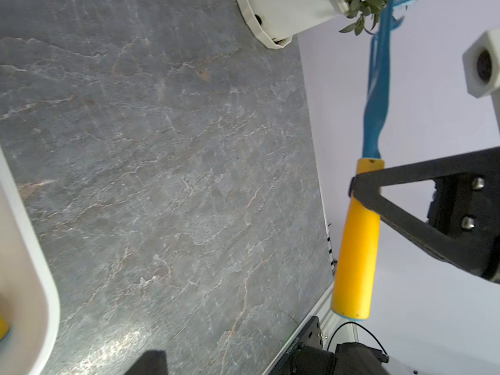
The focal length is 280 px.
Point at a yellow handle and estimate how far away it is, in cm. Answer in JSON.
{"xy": [359, 297], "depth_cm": 15.9}
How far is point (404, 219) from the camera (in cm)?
15.2
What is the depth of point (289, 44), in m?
0.542
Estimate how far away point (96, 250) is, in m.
0.238
